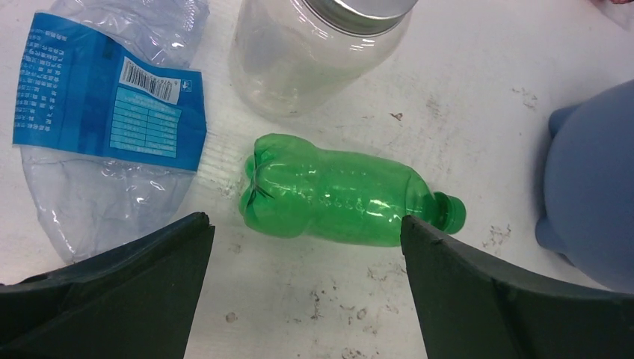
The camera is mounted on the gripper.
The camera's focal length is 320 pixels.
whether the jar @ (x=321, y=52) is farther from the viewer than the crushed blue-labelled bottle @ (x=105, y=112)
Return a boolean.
false
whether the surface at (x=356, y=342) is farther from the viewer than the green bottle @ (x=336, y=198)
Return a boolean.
true
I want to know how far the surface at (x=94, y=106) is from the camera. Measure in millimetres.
163 mm
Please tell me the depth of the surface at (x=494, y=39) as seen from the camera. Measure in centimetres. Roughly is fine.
31 cm
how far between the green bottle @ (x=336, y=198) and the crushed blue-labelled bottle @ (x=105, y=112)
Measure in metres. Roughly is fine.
0.13 m
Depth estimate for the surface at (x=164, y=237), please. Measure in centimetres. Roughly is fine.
11 cm
